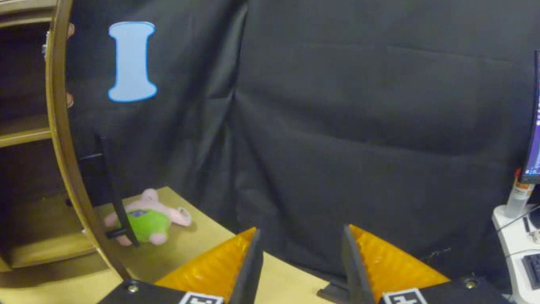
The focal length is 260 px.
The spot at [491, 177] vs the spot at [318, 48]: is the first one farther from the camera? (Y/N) N
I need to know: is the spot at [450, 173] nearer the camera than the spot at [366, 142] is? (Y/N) Y
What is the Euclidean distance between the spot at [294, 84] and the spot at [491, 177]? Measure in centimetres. 74.0 cm
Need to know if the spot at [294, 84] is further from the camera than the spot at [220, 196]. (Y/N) N
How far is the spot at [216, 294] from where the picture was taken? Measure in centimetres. 8.5 cm
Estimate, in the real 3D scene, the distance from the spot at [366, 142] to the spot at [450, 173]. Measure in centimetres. 29.2 cm
